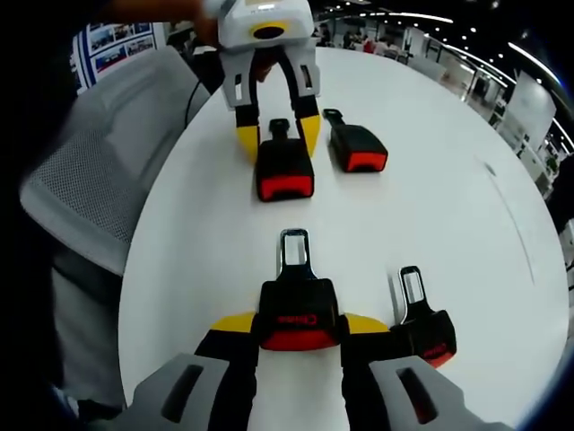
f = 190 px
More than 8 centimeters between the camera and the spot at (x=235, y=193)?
yes
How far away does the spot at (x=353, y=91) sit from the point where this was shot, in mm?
It's about 350 millimeters away.
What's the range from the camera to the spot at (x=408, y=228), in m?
0.164 meters, roughly.
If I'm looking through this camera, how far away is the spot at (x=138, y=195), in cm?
Maybe 30.5 centimeters.
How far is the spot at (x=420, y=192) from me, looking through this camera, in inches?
Roughly 7.4 inches.
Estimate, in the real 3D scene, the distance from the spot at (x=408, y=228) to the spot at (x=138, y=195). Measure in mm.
~469 millimeters
